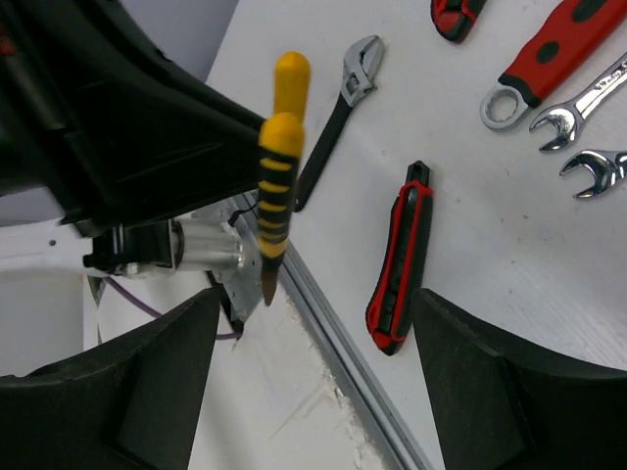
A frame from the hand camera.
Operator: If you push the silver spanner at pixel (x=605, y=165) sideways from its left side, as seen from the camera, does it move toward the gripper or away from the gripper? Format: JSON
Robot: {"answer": "away from the gripper"}
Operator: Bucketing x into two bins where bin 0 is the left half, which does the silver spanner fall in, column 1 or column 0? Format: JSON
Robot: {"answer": "column 1"}
